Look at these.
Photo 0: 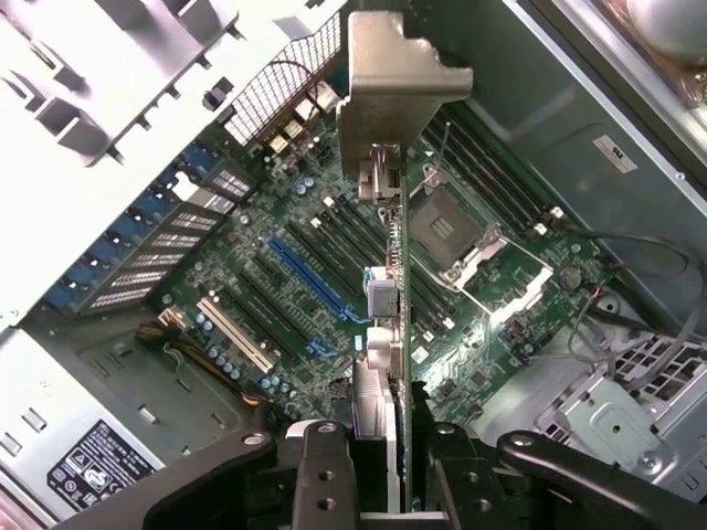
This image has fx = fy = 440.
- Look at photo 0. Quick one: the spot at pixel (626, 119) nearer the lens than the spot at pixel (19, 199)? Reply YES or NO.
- YES
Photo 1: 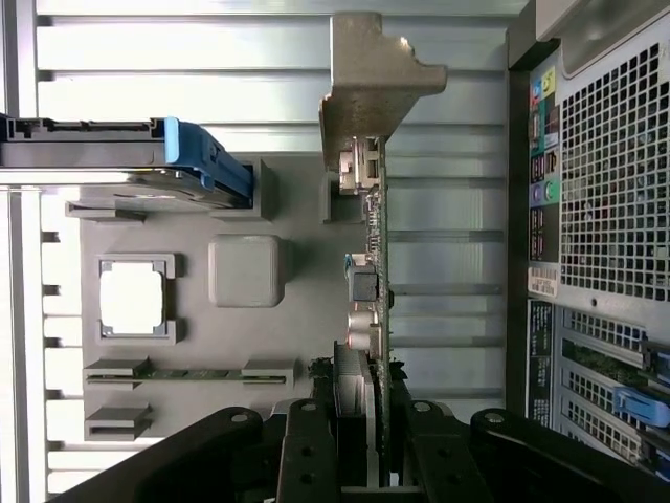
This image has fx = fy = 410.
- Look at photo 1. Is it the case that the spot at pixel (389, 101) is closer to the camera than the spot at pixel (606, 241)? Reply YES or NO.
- YES
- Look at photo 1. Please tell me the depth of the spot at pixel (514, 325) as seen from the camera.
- 29.2 cm
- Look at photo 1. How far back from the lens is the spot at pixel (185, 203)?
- 23.6 cm
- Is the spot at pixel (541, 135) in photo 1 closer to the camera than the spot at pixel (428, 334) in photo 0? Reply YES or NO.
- YES
